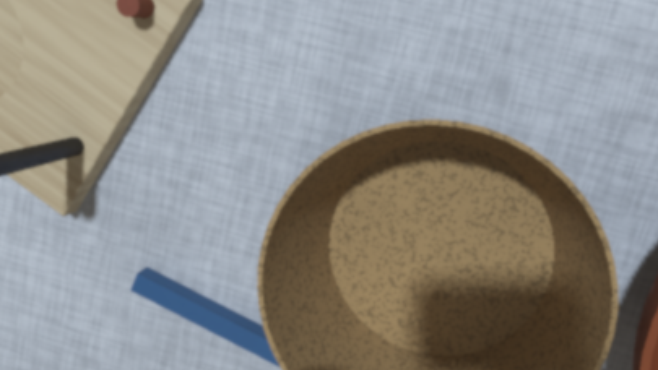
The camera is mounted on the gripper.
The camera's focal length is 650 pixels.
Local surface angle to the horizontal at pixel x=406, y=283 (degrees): 0
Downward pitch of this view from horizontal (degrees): 73
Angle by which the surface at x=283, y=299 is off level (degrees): 78
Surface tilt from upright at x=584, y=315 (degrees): 13
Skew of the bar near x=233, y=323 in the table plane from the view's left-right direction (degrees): 24
